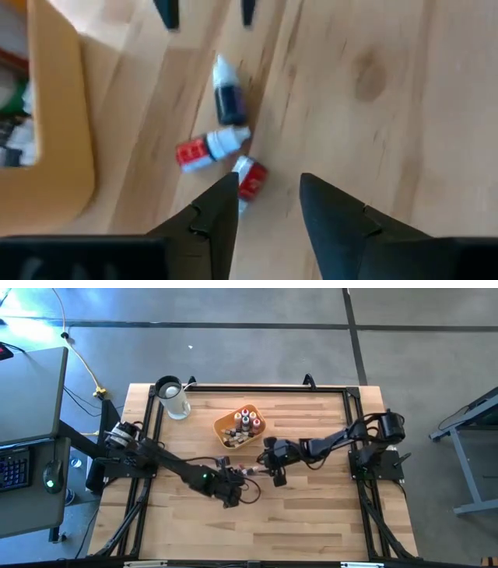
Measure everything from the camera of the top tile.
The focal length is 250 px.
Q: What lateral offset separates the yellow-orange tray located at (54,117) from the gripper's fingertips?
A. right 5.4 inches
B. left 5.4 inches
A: B.
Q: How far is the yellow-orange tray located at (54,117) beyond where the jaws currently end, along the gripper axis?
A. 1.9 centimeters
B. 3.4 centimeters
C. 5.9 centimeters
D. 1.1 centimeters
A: C.
